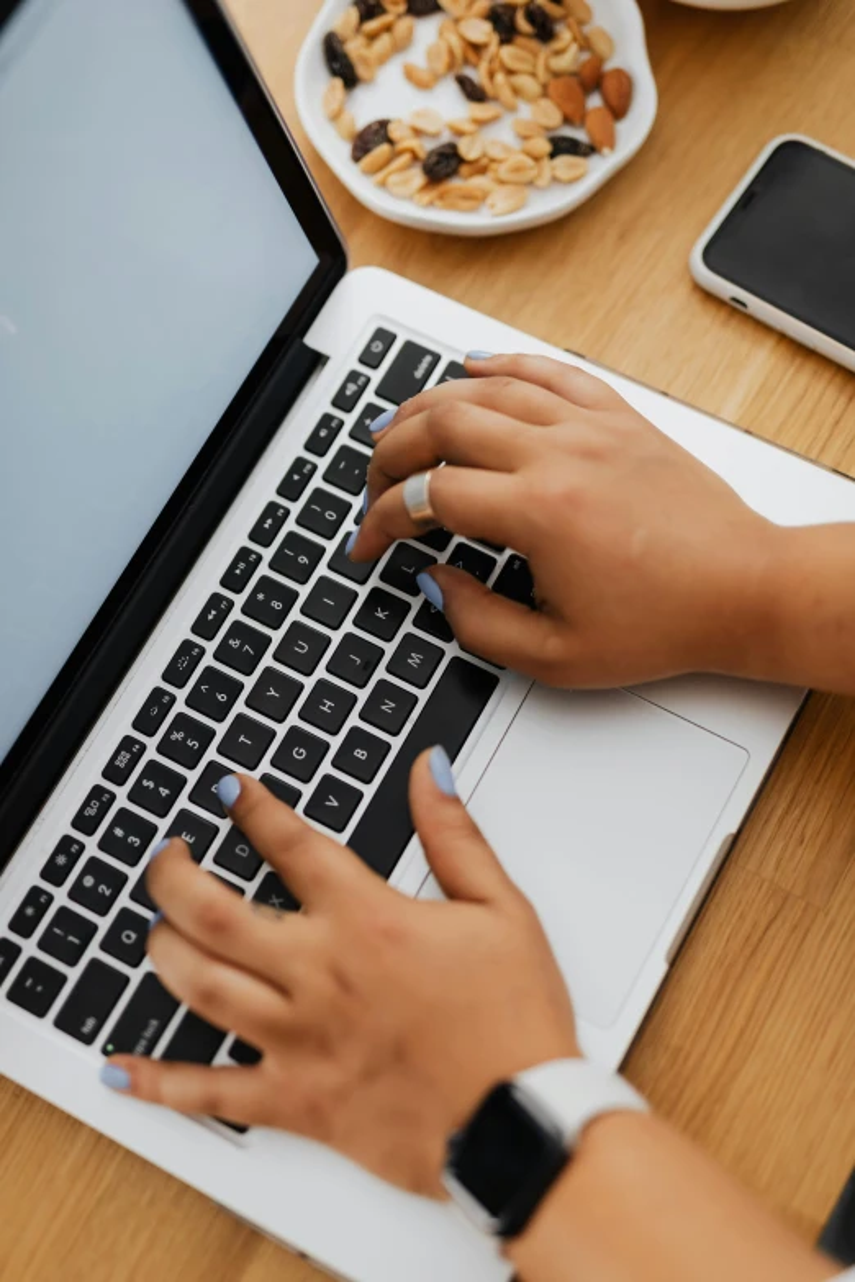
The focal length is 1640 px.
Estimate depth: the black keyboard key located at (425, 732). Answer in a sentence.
The black keyboard key located at (425, 732) sits about 526 mm away.

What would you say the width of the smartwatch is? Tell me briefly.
Around 30 mm, I'd say.

